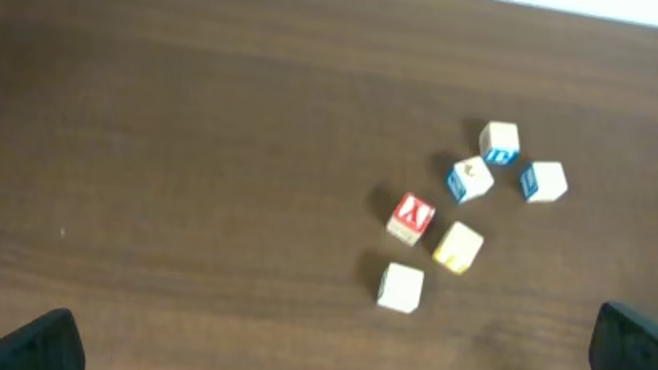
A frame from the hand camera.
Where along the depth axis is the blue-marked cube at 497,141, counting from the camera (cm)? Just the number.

52

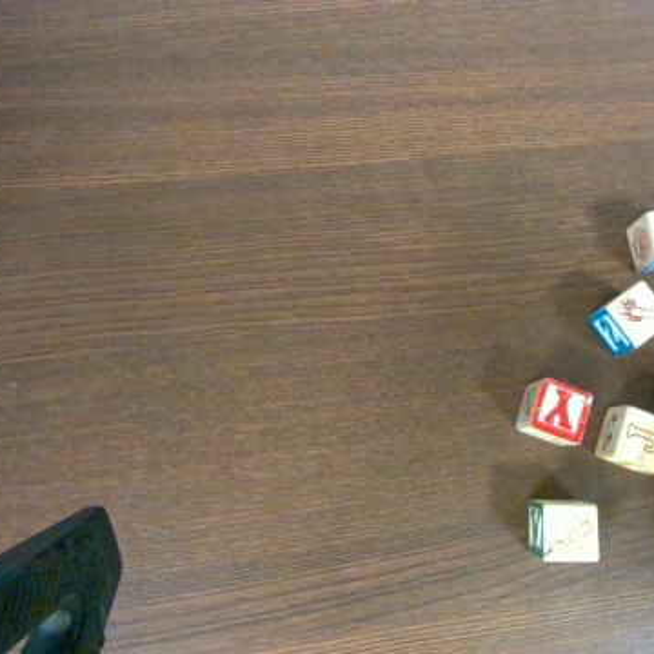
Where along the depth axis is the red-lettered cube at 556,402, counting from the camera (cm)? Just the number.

33

